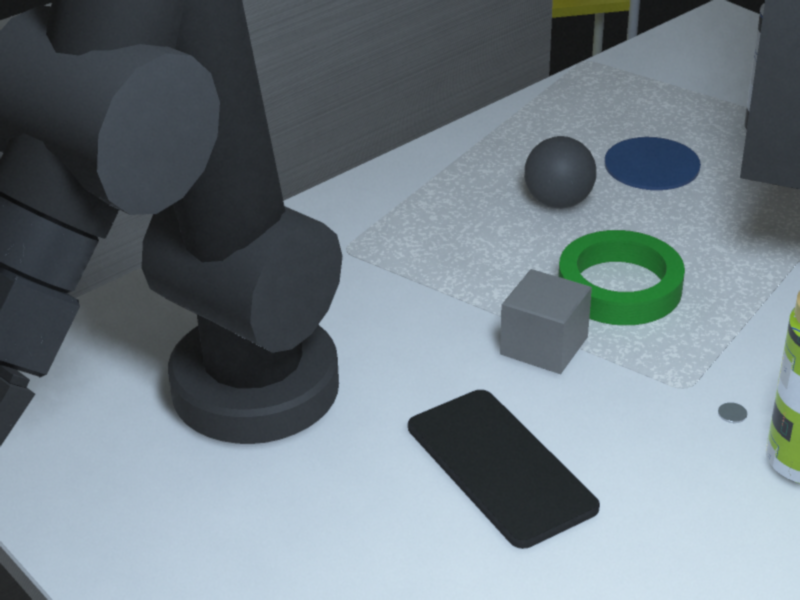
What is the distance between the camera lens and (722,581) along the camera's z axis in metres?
0.986

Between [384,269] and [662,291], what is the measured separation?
0.245m

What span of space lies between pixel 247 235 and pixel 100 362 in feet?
0.790

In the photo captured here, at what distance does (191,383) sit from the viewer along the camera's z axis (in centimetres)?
111.0

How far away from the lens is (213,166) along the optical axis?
970 mm

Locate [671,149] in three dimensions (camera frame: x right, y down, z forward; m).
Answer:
(0.266, -0.148, 1.424)

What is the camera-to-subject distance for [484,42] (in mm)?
1887

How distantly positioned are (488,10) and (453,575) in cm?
103.6

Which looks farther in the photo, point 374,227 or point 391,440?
point 374,227

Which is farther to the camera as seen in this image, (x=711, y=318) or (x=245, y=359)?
(x=711, y=318)

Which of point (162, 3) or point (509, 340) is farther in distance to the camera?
point (509, 340)

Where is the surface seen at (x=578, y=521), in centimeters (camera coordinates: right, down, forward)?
(12.6, 15.7, 102.7)

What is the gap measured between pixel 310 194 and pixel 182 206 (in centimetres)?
38.4

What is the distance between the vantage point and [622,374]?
1162mm

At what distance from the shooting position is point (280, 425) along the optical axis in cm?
109.5

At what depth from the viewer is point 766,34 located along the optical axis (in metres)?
1.067

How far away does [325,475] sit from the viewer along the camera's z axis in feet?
3.532
